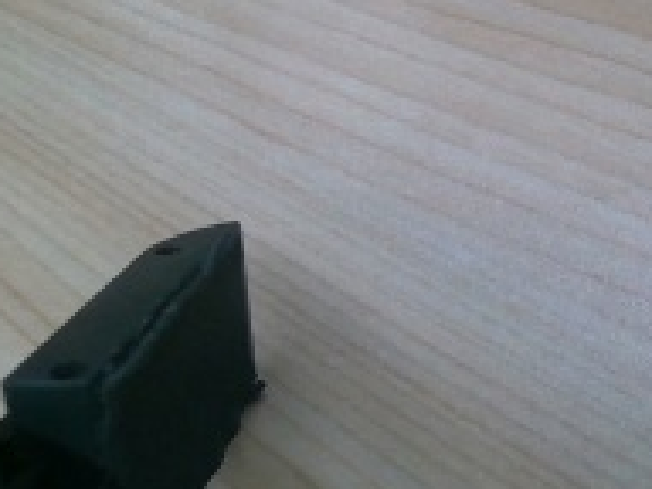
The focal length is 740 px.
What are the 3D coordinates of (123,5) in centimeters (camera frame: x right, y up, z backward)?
(-3.7, 4.5, -14.4)

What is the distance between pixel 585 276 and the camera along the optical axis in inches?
4.13

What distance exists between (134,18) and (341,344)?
76 mm

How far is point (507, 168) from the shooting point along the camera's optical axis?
11.5 cm

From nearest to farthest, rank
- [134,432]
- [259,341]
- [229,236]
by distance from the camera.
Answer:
[134,432] < [229,236] < [259,341]

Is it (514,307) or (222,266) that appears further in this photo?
(514,307)

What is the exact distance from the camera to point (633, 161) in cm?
11.2

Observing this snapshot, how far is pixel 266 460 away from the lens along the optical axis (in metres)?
0.10

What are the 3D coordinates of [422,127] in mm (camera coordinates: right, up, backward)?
(16, 19, -121)

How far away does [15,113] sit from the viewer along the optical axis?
136 mm

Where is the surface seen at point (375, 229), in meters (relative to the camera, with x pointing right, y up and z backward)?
(0.008, 0.002, -0.114)

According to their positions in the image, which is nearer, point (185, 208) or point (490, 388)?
point (490, 388)

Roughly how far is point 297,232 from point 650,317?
5.4 centimetres

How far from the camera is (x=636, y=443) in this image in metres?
0.09

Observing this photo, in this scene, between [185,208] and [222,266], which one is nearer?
[222,266]

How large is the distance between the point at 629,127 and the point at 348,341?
0.189 ft

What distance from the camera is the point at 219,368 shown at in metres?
0.08

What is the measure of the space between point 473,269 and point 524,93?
3.4 cm

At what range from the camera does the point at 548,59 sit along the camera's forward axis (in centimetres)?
12.4

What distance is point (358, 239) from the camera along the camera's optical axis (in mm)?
114

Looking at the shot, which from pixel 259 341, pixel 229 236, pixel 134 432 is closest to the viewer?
pixel 134 432
